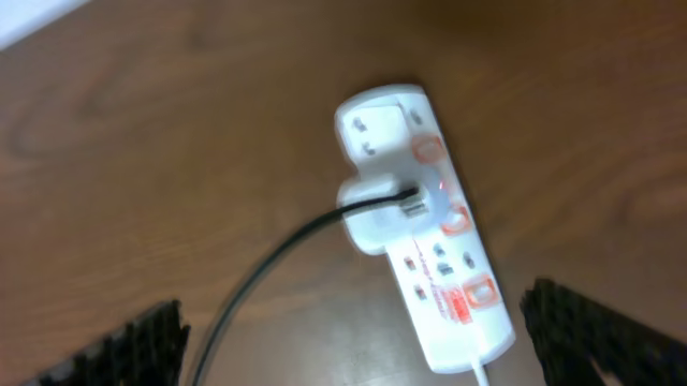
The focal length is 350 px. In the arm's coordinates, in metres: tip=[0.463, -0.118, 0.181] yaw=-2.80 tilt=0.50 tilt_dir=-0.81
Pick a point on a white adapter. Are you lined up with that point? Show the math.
White adapter: pixel (378, 206)
Going straight down, the gripper lands at: (386, 251)
Gap right in the picture ≈ -0.004 m
Gap up in the picture ≈ 0.029 m
Picture right, in the arm's axes = (cos(yaw), sin(yaw)) = (cos(-2.80), sin(-2.80)) = (-0.942, -0.335)
Picture up, in the arm's axes = (-sin(yaw), cos(yaw)) = (0.335, -0.942)
Move = gap right × picture right + gap up × picture up = -0.004 × (-0.942, -0.335) + 0.029 × (0.335, -0.942) = (0.013, -0.026) m
New position = tip + move = (0.463, -0.118) + (0.013, -0.026) = (0.476, -0.144) m
Length of the move = √(0.013² + (-0.026)²) = 0.029 m
Lined up (within 0.02 m)? 0.029 ≥ 0.02, so no
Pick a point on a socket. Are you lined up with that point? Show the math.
Socket: pixel (430, 232)
Going straight down, the gripper lands at: (386, 251)
Gap right in the picture ≈ 0.029 m
Gap up in the picture ≈ 0.012 m
Picture right, in the arm's axes = (cos(yaw), sin(yaw)) = (cos(-2.80), sin(-2.80)) = (-0.942, -0.335)
Picture up, in the arm's axes = (-sin(yaw), cos(yaw)) = (0.335, -0.942)
Move = gap right × picture right + gap up × picture up = 0.029 × (-0.942, -0.335) + 0.012 × (0.335, -0.942) = (-0.023, -0.021) m
New position = tip + move = (0.463, -0.118) + (-0.023, -0.021) = (0.440, -0.139) m
Length of the move = √((-0.023)² + (-0.021)²) = 0.031 m
Lined up (within 0.02 m)? 0.031 ≥ 0.02, so no
